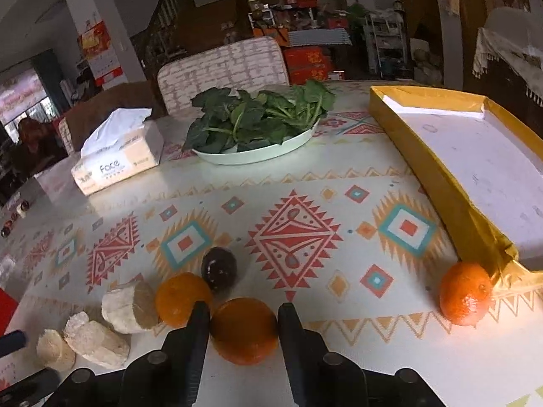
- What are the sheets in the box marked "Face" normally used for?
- They are normally used for wiping the face or hands.
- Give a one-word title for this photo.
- Tabletop
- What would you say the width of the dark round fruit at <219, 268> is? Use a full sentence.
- To grasp the dark round fruit at <219, 268>, the gripper must open about 2.4 cm.
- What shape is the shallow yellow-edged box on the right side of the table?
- Rectangular
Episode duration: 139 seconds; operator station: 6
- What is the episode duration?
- The episode duration is 139 seconds.
